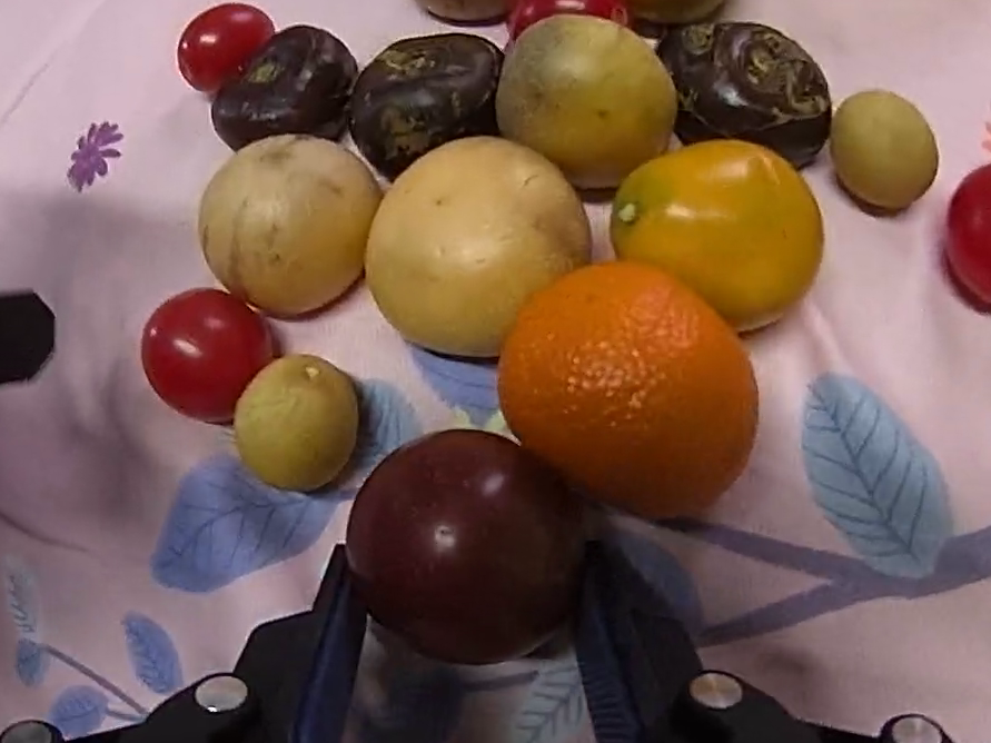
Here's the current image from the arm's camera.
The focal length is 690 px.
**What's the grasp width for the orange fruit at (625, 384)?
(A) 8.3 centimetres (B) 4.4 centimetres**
B

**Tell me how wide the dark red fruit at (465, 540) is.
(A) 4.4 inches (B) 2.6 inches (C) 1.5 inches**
C

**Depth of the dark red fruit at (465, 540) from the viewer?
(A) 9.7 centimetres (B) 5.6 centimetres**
A

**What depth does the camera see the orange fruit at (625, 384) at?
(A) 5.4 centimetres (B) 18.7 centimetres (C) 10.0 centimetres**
C

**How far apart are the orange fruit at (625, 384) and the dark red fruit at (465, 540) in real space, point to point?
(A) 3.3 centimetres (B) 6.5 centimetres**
A

